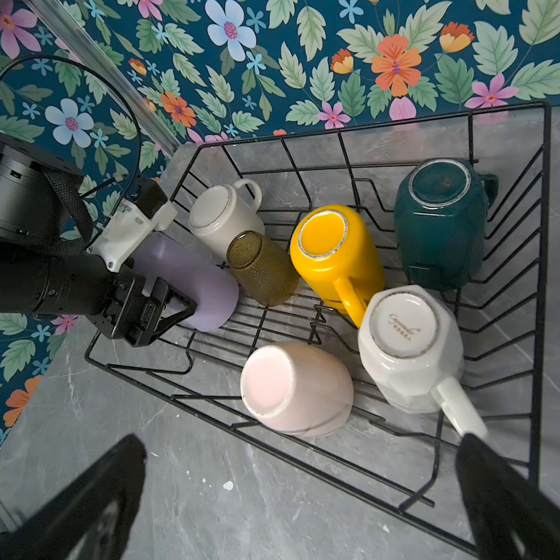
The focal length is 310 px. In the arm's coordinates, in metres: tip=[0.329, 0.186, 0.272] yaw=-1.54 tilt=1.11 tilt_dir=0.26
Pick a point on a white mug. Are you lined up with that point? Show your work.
White mug: at (409, 349)
Going straight down, the gripper lands at: (411, 486)
Gap right in the picture ≈ 0.031 m
Gap up in the picture ≈ 0.068 m
Picture right, in the arm's axes = (cos(yaw), sin(yaw)) = (cos(-1.54), sin(-1.54)) = (0.031, -1.000)
Picture up, in the arm's axes = (-sin(yaw), cos(yaw)) = (1.000, 0.031)
Move = gap right × picture right + gap up × picture up = 0.031 × (0.031, -1.000) + 0.068 × (1.000, 0.031) = (0.069, -0.029) m
Target = tip + move = (0.329, 0.186) + (0.069, -0.029) = (0.398, 0.157) m
Distance to move = √(0.069² + (-0.029)²) = 0.075 m
Lined up (within 0.02 m)? 0.075 ≥ 0.02, so no
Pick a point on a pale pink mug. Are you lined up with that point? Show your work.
Pale pink mug: at (292, 387)
Going straight down, the gripper lands at: (411, 486)
Gap right in the picture ≈ -0.058 m
Gap up in the picture ≈ 0.058 m
Picture right, in the arm's axes = (cos(yaw), sin(yaw)) = (cos(-1.54), sin(-1.54)) = (0.031, -1.000)
Picture up, in the arm's axes = (-sin(yaw), cos(yaw)) = (1.000, 0.031)
Move = gap right × picture right + gap up × picture up = -0.058 × (0.031, -1.000) + 0.058 × (1.000, 0.031) = (0.056, 0.060) m
Target = tip + move = (0.329, 0.186) + (0.056, 0.060) = (0.385, 0.246) m
Distance to move = √(0.056² + 0.060²) = 0.082 m
Lined up (within 0.02 m)? 0.082 ≥ 0.02, so no
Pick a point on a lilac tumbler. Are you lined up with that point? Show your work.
Lilac tumbler: at (187, 276)
Going straight down, the gripper lands at: (411, 486)
Gap right in the picture ≈ -0.203 m
Gap up in the picture ≈ 0.199 m
Picture right, in the arm's axes = (cos(yaw), sin(yaw)) = (cos(-1.54), sin(-1.54)) = (0.031, -1.000)
Picture up, in the arm's axes = (-sin(yaw), cos(yaw)) = (1.000, 0.031)
Move = gap right × picture right + gap up × picture up = -0.203 × (0.031, -1.000) + 0.199 × (1.000, 0.031) = (0.193, 0.209) m
Target = tip + move = (0.329, 0.186) + (0.193, 0.209) = (0.522, 0.395) m
Distance to move = √(0.193² + 0.209²) = 0.284 m
Lined up (within 0.02 m)? 0.284 ≥ 0.02, so no
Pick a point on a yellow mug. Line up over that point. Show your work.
Yellow mug: at (334, 251)
Going straight down, the gripper lands at: (411, 486)
Gap right in the picture ≈ -0.015 m
Gap up in the picture ≈ 0.164 m
Picture right, in the arm's axes = (cos(yaw), sin(yaw)) = (cos(-1.54), sin(-1.54)) = (0.031, -1.000)
Picture up, in the arm's axes = (-sin(yaw), cos(yaw)) = (1.000, 0.031)
Move = gap right × picture right + gap up × picture up = -0.015 × (0.031, -1.000) + 0.164 × (1.000, 0.031) = (0.164, 0.020) m
Target = tip + move = (0.329, 0.186) + (0.164, 0.020) = (0.493, 0.206) m
Distance to move = √(0.164² + 0.020²) = 0.165 m
Lined up already (within 0.02 m)? 0.165 ≥ 0.02, so no
